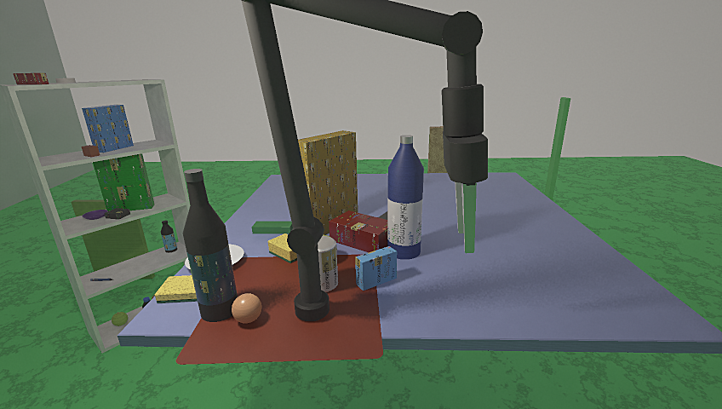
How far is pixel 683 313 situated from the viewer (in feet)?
2.34

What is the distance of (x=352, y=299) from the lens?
78.2 centimetres

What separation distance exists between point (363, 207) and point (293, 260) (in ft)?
1.37

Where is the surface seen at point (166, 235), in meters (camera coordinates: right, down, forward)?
(-1.092, 0.174, 2.033)

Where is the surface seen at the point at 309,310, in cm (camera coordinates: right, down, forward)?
(-10.0, 20.6, 70.2)

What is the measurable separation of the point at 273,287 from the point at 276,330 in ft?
0.49

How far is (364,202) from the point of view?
1.33m

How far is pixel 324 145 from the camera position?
3.276 ft

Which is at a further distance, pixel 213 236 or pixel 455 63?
pixel 213 236

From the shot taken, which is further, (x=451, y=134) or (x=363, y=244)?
(x=363, y=244)

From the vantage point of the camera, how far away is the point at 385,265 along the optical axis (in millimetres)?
822

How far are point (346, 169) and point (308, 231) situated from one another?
1.539ft

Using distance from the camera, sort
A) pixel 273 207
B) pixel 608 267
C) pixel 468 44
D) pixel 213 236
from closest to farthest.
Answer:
pixel 468 44 < pixel 213 236 < pixel 608 267 < pixel 273 207

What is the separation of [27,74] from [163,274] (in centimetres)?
143.5

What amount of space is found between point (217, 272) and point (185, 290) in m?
0.16

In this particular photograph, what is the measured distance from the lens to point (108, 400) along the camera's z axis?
1536 mm

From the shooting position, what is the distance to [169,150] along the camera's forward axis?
189.3 cm

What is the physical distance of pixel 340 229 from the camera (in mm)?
1008

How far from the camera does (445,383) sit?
1584 millimetres

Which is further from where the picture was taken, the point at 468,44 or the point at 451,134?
the point at 451,134

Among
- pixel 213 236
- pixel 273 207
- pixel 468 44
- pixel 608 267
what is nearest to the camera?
pixel 468 44

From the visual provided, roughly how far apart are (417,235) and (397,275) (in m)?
0.12

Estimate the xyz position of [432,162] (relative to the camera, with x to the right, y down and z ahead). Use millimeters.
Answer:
(409, -242, 2083)
